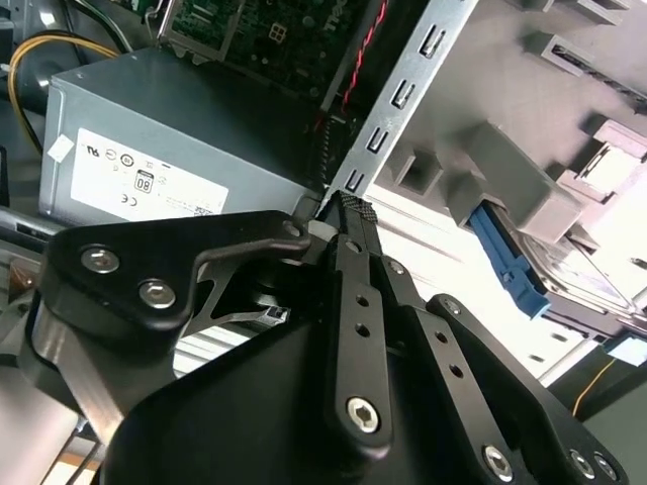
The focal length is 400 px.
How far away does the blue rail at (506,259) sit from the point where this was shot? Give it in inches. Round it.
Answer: Approx. 11 in
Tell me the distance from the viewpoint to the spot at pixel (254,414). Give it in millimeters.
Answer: Approx. 63 mm
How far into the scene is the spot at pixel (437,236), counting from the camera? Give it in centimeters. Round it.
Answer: Approx. 40 cm
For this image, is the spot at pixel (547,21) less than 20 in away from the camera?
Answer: Yes
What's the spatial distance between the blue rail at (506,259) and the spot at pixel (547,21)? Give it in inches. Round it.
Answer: Approx. 7 in
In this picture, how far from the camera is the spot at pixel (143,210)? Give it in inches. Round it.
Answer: Approx. 9 in
